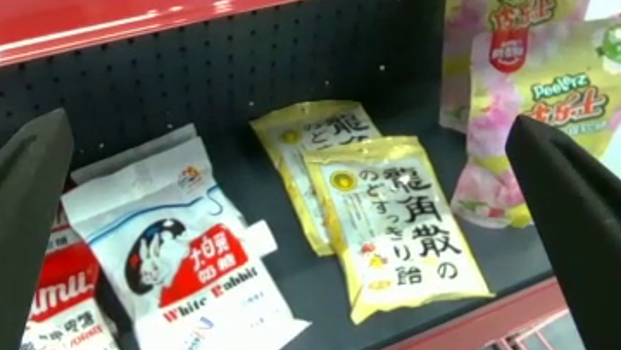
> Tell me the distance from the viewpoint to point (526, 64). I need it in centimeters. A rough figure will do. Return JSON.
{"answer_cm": 50}
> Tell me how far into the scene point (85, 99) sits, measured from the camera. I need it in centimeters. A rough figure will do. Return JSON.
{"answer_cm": 52}
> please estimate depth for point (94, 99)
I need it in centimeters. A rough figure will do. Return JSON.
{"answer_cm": 53}
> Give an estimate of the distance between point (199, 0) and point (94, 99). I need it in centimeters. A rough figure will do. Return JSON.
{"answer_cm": 42}
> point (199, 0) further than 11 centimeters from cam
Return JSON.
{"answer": true}
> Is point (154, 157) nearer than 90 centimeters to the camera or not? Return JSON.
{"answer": true}
